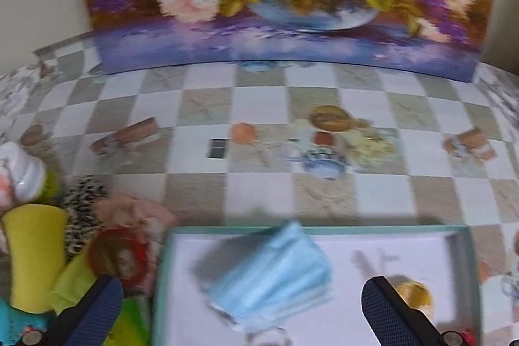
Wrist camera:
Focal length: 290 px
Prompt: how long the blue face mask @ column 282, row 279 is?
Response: 9.2 cm.

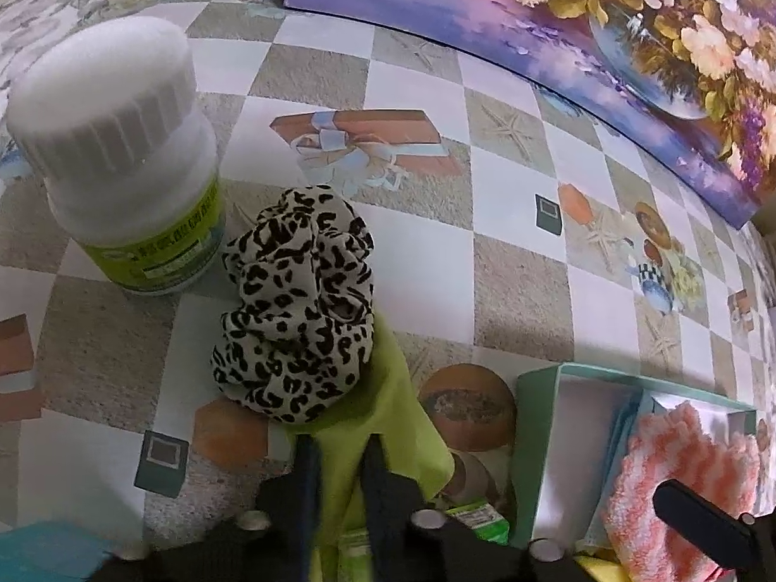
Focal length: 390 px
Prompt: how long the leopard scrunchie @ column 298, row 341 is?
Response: 9.0 cm.

